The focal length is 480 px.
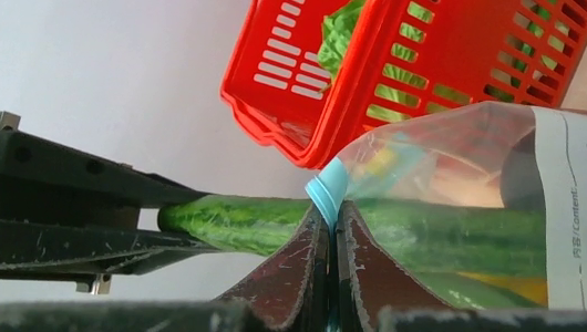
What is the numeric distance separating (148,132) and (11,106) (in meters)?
0.180

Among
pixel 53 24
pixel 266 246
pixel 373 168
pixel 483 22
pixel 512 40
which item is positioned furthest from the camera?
pixel 53 24

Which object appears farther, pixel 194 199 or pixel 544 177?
pixel 194 199

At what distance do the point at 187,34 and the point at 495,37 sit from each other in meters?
0.511

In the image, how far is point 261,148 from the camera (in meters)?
0.831

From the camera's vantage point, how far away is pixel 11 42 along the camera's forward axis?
2.220 feet

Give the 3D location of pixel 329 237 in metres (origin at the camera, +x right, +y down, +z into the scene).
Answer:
(0.009, 0.017, 0.118)

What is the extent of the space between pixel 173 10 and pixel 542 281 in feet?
2.259

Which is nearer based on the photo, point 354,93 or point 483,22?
point 354,93

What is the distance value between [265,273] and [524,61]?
0.369m

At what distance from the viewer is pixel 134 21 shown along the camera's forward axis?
0.717m

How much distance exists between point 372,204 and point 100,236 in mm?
157

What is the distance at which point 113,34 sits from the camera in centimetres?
71.4

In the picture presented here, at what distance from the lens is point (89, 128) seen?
73.6 cm

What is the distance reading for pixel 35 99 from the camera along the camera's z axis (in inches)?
27.72

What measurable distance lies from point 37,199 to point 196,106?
537 mm

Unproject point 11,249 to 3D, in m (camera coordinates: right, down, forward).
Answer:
(-0.125, 0.037, 0.230)

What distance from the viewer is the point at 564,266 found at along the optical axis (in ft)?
0.510

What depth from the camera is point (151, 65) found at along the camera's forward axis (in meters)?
0.740

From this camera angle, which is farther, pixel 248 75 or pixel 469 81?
pixel 248 75

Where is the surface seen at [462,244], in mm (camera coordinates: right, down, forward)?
(55, 26, 153)

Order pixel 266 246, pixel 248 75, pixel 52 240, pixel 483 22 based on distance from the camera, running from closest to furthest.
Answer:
pixel 266 246 → pixel 52 240 → pixel 483 22 → pixel 248 75

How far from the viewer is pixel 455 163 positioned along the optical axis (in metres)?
0.164
